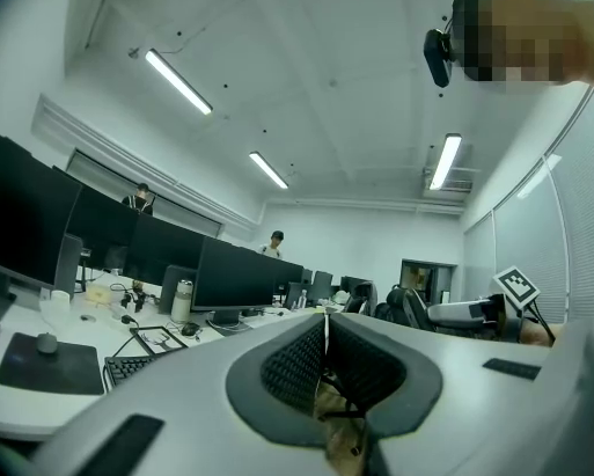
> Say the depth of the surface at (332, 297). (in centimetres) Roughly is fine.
It's 277 centimetres away.
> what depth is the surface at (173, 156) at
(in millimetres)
I'd estimate 2824 millimetres.
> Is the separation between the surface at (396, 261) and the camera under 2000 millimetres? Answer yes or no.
No.
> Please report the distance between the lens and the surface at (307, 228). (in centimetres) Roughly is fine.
441 centimetres or so.
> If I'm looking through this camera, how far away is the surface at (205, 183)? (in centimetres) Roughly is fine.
Somewhere near 354 centimetres.
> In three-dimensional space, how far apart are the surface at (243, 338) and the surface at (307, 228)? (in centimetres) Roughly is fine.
I'd say 435 centimetres.
